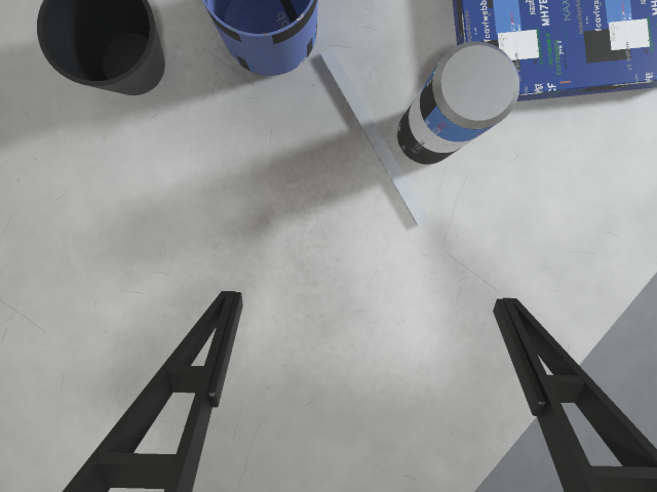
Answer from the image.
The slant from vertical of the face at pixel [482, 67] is 90°.
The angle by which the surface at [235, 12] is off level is 0°.
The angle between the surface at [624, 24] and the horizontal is 0°.
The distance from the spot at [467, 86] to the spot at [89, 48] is 30.9 centimetres.
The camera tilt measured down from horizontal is 89°.
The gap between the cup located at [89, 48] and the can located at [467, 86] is 19.5 centimetres.
